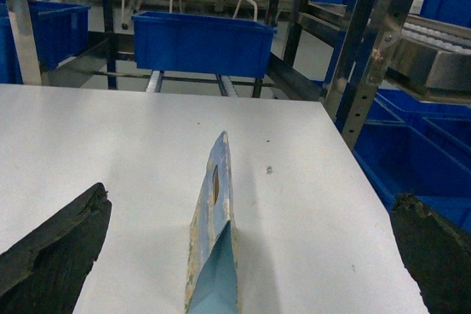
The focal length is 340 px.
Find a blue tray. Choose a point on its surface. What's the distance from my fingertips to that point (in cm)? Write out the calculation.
Where the fingertips would meet: at (250, 195), depth: about 10.1 cm
Blue tray: at (173, 42), depth: about 110.2 cm
Forward = object depth - fingertip depth = 110.2 - 10.1 = 100.1 cm
Right of the fingertips: about -15.9 cm
Down from the fingertips: about -26.8 cm
Distance = sqrt(forward^2 + right^2 + down^2) = sqrt(100.1^2 + (-15.9)^2 + (-26.8)^2) = 104.8 cm
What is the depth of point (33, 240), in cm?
7.4
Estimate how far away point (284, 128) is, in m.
0.67
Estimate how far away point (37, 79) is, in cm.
70.0
